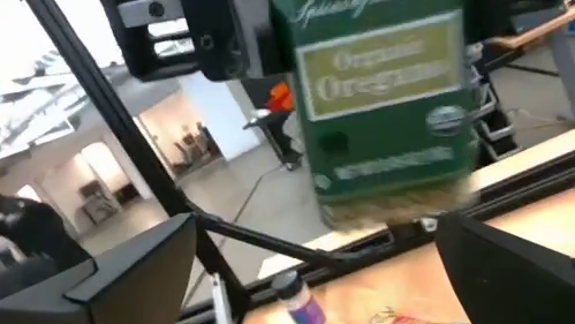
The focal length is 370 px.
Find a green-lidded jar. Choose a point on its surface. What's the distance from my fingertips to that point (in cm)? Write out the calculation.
Where the fingertips would meet: pixel (315, 227), depth: about 10.9 cm
Green-lidded jar: pixel (368, 6), depth: about 7.7 cm
Forward = object depth - fingertip depth = 7.7 - 10.9 = -3.2 cm
Right of the fingertips: about 0.8 cm
Down from the fingertips: about -5.1 cm
Total distance = sqrt(forward^2 + right^2 + down^2) = sqrt((-3.2)^2 + 0.8^2 + (-5.1)^2) = 6.1 cm
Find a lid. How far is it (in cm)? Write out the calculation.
Location: (286, 284)
Edge pixels: (276, 292), (299, 276)
Apparent size = sqrt((299 - 276)^2 + (292 - 276)^2) = 28 px
Actual size: about 4.2 cm
Distance = focal length * actual size / apparent size = 370 * 4.2 / 28 = 55.5 cm
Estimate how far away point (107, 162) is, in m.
4.698
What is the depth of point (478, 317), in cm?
8.8
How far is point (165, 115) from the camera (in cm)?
495.1
